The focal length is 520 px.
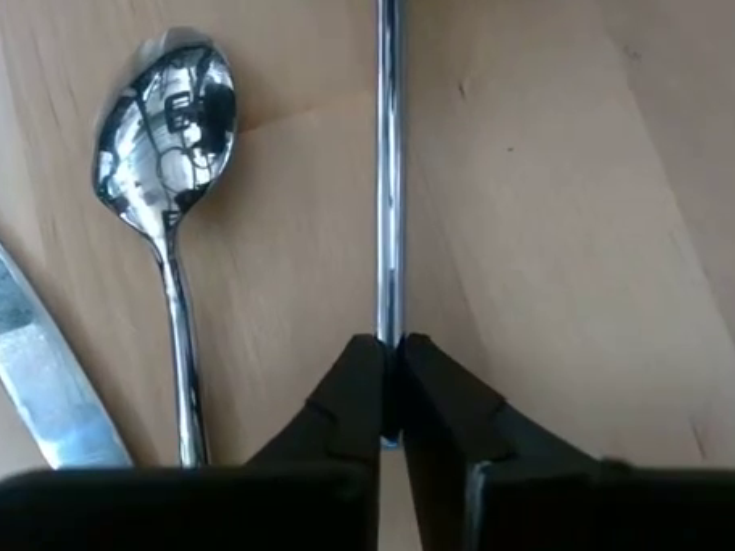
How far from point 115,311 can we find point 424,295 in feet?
0.23

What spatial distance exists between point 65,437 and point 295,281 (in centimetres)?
6.1

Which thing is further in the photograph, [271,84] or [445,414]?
[271,84]

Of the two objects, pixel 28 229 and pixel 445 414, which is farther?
pixel 28 229

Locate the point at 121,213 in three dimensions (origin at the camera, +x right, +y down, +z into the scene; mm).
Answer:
(-53, -13, 110)

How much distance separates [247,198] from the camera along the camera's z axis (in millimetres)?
115

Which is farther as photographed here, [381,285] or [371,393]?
[381,285]

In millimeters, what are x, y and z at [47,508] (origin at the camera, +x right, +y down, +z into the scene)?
(-21, 15, 33)

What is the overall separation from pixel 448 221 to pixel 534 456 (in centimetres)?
6.0

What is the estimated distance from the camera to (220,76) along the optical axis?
111 mm

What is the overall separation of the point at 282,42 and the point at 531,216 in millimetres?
67

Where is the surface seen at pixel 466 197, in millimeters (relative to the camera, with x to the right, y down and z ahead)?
(21, -16, 112)

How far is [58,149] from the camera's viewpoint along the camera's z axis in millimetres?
124

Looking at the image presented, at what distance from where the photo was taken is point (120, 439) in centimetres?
11.3

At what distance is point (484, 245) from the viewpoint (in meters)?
0.11

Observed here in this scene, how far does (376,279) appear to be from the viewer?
0.11 m

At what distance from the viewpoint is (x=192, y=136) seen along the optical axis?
0.356 feet

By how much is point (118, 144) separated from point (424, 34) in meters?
0.07

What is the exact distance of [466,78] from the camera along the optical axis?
115mm

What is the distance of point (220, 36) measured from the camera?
0.398 feet

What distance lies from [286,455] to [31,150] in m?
0.11
